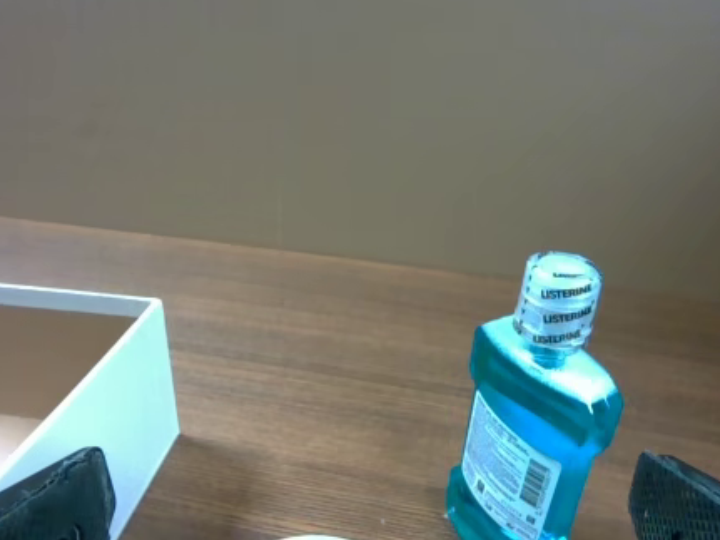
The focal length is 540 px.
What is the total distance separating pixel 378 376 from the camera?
436 millimetres

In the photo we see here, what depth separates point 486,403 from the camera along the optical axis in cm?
25.1

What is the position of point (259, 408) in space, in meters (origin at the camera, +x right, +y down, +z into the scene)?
(-0.072, 0.100, 0.395)

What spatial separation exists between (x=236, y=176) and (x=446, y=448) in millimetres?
402

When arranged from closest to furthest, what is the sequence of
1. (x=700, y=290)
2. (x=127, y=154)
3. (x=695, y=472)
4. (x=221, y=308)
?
(x=695, y=472) → (x=221, y=308) → (x=700, y=290) → (x=127, y=154)

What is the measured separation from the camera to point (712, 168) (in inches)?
20.59

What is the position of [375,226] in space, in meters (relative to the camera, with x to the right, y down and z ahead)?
(0.018, -0.049, 0.621)

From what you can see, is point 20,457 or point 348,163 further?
point 348,163

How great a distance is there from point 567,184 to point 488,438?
0.38 metres

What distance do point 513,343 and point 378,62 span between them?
15.44 inches

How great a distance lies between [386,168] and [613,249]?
0.26 meters

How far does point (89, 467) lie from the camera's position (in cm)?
8.8

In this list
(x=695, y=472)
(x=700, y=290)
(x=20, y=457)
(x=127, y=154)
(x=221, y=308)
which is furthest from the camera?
(x=127, y=154)

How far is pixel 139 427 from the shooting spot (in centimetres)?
30.9

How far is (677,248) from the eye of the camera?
56.3 cm

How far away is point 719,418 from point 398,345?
259mm

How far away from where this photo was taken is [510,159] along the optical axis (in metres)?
0.56

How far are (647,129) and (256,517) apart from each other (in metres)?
0.49

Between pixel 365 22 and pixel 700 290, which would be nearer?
pixel 365 22

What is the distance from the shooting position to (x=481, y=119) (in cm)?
54.8

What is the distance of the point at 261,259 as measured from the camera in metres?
0.63

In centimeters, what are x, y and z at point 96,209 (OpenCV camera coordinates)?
(-32.4, -7.4, 68.3)

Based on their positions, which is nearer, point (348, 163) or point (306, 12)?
point (306, 12)
